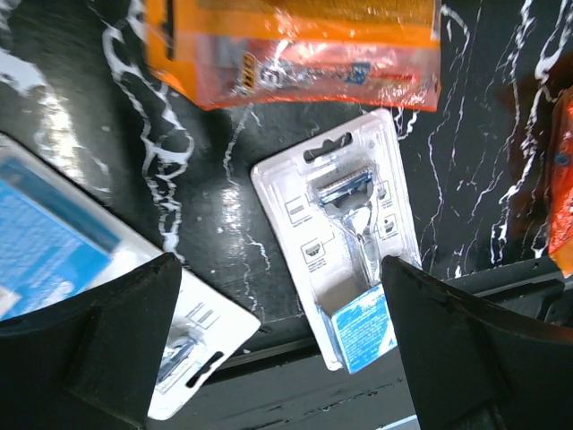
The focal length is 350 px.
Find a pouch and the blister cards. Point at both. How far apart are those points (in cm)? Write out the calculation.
Pouch: at (304, 49), depth ≈ 17.3 cm
Blister cards: at (63, 260), depth ≈ 17.5 cm
Difference in the image plane ≈ 16.1 cm
Depth difference = 17.5 − 17.3 = 0.2 cm
Total distance = √(difference in the image plane² + depth difference²) = √(16.1² + 0.2²) = 16.1 cm
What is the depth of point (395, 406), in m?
0.35
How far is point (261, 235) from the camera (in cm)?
23.4
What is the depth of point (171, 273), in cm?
13.5
